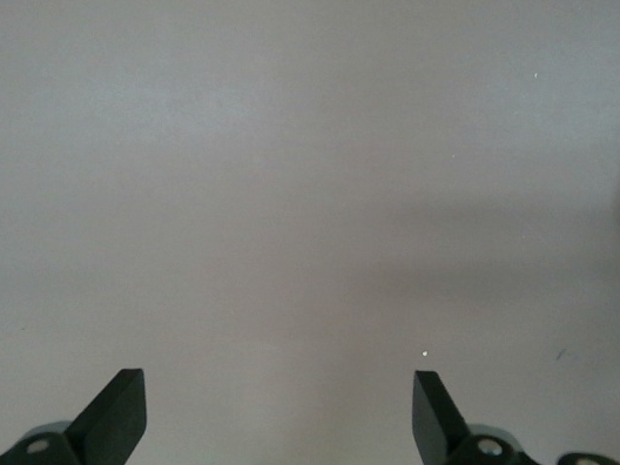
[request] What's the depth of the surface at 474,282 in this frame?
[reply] About 61.8 cm
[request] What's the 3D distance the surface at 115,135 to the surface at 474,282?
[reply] About 52.0 cm
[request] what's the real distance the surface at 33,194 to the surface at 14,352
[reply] About 23.9 cm
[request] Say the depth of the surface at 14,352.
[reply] About 66.1 cm
